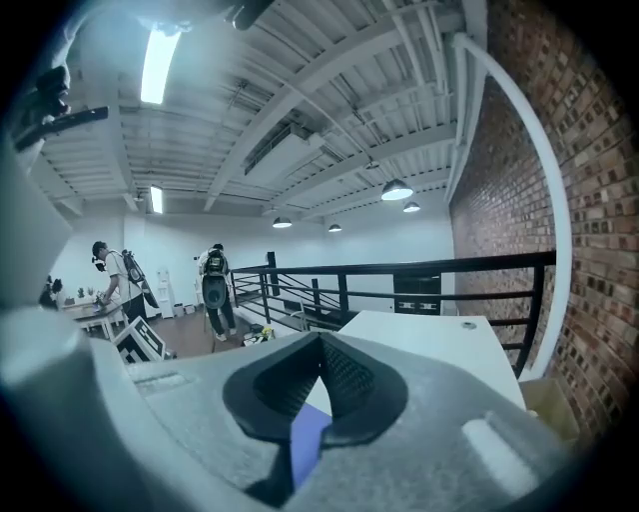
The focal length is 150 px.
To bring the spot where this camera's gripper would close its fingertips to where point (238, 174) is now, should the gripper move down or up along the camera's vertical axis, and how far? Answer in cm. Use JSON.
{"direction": "up", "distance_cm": 183.7}

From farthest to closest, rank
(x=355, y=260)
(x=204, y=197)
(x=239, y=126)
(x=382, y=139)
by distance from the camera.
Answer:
(x=355, y=260)
(x=204, y=197)
(x=382, y=139)
(x=239, y=126)

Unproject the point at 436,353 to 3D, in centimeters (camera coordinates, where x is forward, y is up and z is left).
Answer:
(35.4, -29.6, -35.9)

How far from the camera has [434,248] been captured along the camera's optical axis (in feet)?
15.820

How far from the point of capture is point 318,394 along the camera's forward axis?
0.298 m

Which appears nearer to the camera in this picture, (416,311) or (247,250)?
(247,250)

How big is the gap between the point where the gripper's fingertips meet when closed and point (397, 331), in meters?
0.594

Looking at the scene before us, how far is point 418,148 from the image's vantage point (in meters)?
1.982

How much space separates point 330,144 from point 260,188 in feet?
7.491

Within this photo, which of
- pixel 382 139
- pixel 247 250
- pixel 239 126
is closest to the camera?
pixel 239 126

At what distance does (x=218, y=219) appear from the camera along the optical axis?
3.886 m

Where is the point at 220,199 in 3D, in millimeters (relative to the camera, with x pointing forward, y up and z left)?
(3708, 1676, 2894)

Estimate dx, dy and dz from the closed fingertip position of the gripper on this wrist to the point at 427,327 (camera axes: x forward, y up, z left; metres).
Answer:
(0.406, -0.232, -0.444)

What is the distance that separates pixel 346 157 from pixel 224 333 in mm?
3875

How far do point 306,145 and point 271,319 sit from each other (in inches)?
103.91

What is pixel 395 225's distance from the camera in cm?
550.9

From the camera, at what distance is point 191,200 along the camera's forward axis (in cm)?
325.8

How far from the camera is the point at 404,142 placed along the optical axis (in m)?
2.053

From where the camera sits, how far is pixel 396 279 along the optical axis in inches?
233.80

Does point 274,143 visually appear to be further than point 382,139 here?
No

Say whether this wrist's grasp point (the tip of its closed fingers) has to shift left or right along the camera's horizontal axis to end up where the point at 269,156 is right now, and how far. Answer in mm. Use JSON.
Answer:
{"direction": "left", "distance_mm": 796}

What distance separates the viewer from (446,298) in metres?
0.801

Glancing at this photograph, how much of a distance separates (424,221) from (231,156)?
19.900 feet

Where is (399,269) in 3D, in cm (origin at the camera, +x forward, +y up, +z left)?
(95.6, -7.8, -53.4)

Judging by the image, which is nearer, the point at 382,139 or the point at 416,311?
the point at 382,139

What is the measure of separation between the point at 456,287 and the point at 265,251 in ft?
23.047

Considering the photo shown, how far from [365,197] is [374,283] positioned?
11.441 ft
